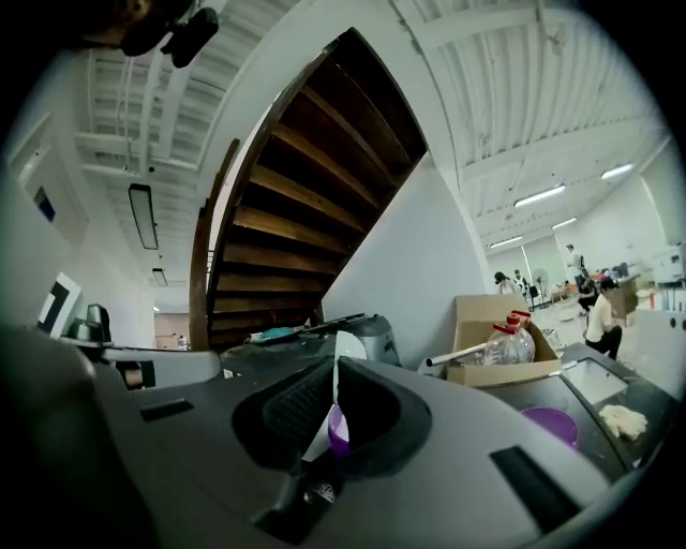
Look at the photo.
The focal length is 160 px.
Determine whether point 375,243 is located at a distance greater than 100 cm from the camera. yep
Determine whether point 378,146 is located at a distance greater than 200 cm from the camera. nope
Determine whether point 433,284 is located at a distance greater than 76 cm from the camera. yep
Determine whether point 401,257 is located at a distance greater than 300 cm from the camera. nope
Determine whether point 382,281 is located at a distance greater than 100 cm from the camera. yep
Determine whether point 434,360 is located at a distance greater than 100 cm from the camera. nope
